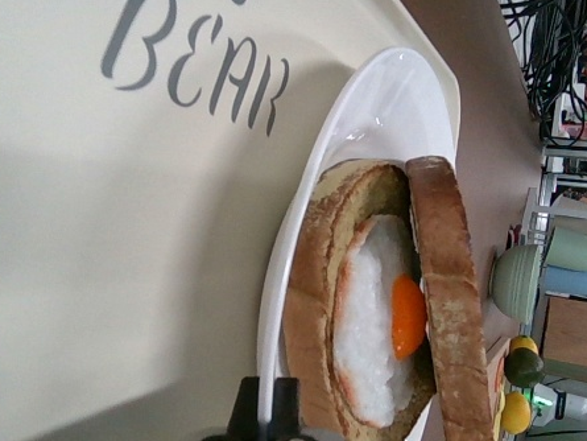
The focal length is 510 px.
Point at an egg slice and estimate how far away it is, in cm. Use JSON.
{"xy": [380, 306], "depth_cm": 20.0}
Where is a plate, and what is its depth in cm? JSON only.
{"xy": [389, 112], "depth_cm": 23.8}
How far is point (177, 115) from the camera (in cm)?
14.4
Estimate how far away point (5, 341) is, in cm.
10.7
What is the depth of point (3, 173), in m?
0.103
